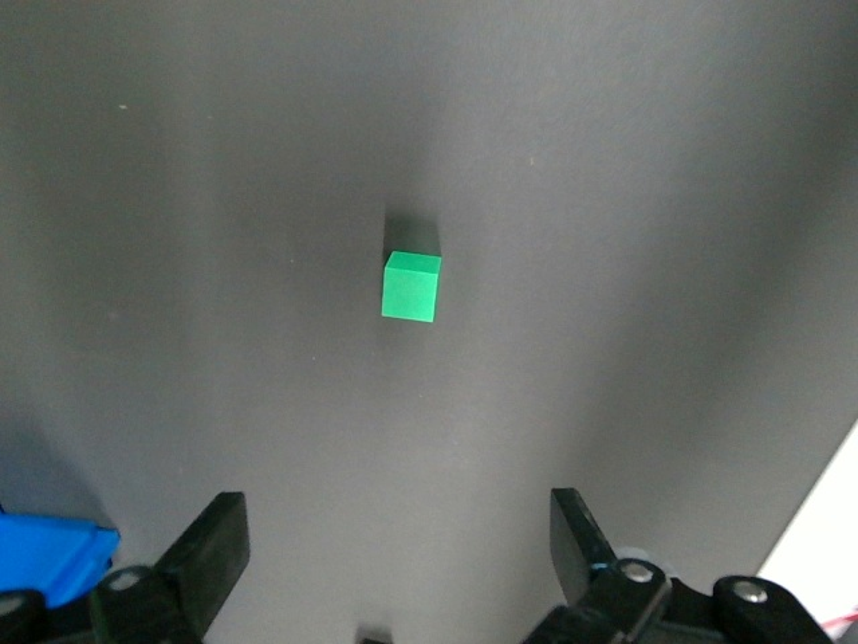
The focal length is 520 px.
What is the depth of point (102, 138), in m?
0.347
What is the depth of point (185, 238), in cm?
37.5
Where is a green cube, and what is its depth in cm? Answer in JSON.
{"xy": [409, 294], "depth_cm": 34.8}
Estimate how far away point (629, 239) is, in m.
0.352
